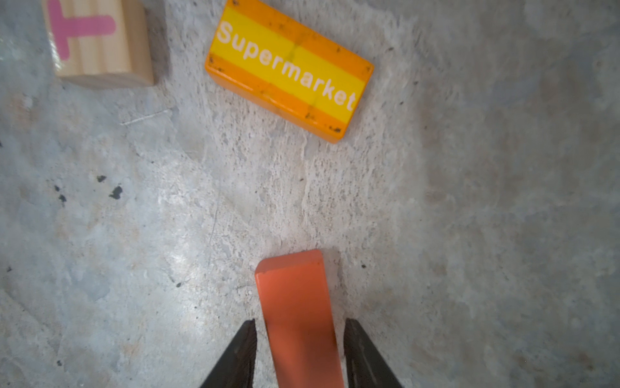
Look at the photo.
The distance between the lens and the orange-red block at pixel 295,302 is 9 cm.
